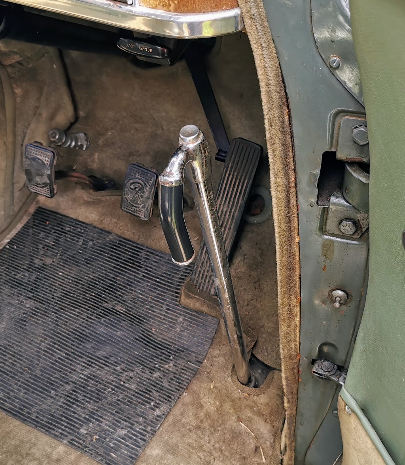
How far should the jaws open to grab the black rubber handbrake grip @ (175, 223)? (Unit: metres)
0.03 meters

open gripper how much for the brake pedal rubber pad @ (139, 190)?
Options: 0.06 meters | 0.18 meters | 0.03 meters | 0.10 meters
0.06 meters

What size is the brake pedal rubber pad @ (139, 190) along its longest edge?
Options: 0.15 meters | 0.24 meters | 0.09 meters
0.09 meters

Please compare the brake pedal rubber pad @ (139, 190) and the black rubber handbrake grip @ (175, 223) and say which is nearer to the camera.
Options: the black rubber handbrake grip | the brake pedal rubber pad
the black rubber handbrake grip

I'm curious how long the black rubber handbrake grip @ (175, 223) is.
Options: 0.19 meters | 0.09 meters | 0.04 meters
0.09 meters

